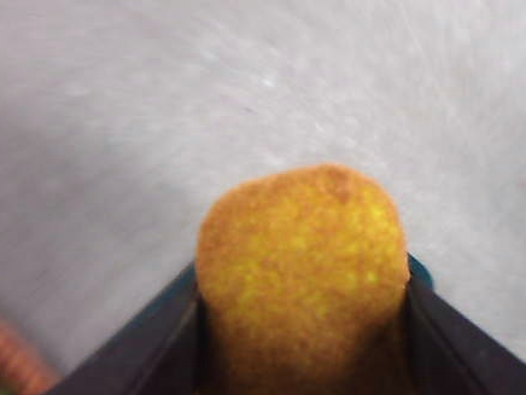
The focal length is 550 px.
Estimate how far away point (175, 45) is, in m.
0.55
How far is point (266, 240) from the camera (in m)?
0.11
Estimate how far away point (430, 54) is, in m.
0.59
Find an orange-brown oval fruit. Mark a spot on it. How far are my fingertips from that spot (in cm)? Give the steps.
Where the fingertips would meet: at (310, 296), depth ≈ 12.3 cm
Orange-brown oval fruit: at (303, 273), depth ≈ 10.4 cm
Ahead = object depth - fingertip depth = 10.4 - 12.3 = -1.9 cm
Right of the fingertips ≈ -0.2 cm
Down from the fingertips ≈ -0.9 cm
Total distance = sqrt(ahead^2 + right^2 + down^2) = sqrt((-1.9)^2 + (-0.2)^2 + (-0.9)^2) = 2.1 cm
